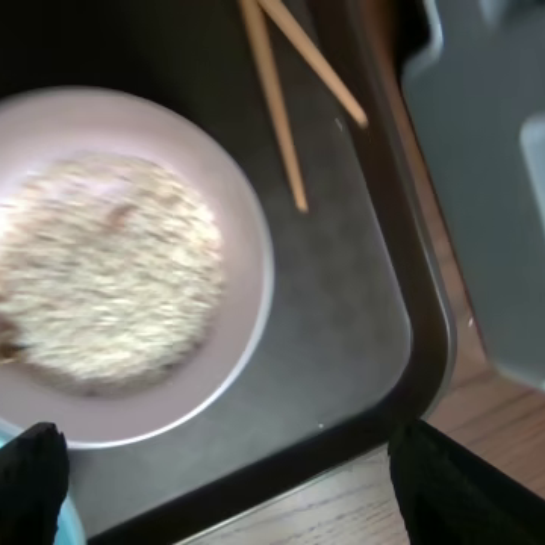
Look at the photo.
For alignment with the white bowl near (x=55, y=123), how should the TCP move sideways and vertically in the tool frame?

left by 2.2 inches; up by 1.8 inches

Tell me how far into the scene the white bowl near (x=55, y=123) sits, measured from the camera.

6.3 inches

